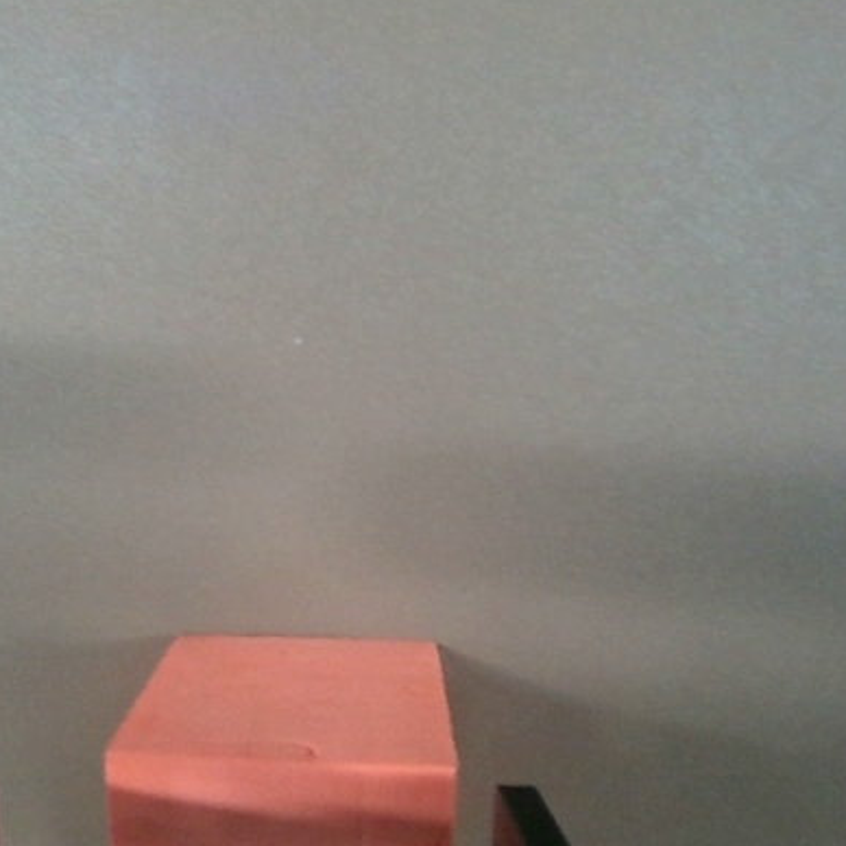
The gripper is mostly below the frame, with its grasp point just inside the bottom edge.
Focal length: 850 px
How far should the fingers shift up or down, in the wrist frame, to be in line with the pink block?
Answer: up 2 centimetres
